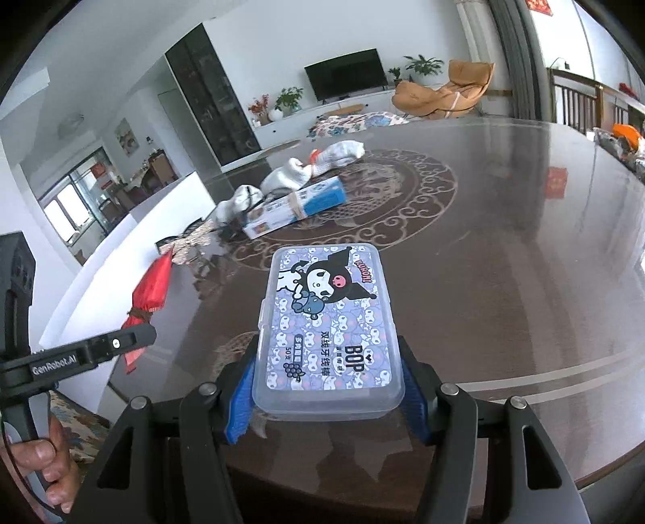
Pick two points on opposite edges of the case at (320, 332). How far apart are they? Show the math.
Real size ≈ 5.8 cm
Edges: (260, 335), (395, 329)
Size in the image = √((395 − 260)² + (335 − 329)²) = 135 px
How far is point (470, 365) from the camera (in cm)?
13.6
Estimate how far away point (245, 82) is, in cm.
238.0
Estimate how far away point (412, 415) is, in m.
0.07
